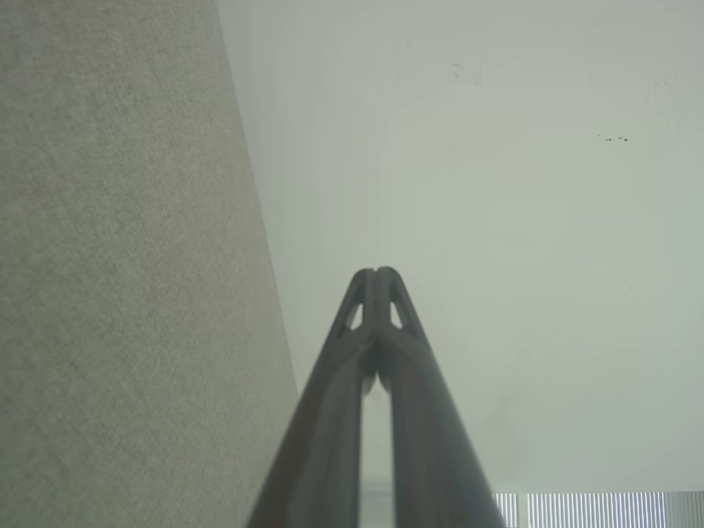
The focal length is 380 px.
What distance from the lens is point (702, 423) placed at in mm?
779

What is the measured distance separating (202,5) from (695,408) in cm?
113.7

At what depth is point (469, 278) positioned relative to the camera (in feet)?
2.284

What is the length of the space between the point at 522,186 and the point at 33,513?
2.056ft

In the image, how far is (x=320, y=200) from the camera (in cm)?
62.6

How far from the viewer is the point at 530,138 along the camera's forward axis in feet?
1.761

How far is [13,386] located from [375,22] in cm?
50.6

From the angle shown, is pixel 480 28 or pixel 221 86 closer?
pixel 221 86

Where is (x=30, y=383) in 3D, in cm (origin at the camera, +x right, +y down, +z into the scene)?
(-12.6, 4.7, 15.6)

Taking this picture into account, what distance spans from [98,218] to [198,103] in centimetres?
12.6

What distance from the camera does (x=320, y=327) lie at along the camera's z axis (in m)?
0.789

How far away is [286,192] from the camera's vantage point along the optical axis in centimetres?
62.4

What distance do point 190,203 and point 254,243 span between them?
4.48 inches

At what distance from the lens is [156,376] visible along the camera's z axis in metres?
0.231

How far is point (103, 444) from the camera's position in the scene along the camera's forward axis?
194mm

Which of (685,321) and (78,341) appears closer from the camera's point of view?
(78,341)

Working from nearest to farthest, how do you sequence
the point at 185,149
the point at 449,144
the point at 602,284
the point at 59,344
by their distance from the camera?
the point at 59,344 < the point at 185,149 < the point at 449,144 < the point at 602,284

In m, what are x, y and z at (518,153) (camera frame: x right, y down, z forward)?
(0.254, -0.171, 0.551)

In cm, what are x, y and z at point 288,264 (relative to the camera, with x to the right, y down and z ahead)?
(-11.6, -0.1, 70.8)

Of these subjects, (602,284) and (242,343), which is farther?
(602,284)

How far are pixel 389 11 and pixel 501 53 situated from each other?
0.520ft

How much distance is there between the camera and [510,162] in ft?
1.841

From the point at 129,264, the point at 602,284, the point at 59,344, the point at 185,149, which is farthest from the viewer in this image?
the point at 602,284
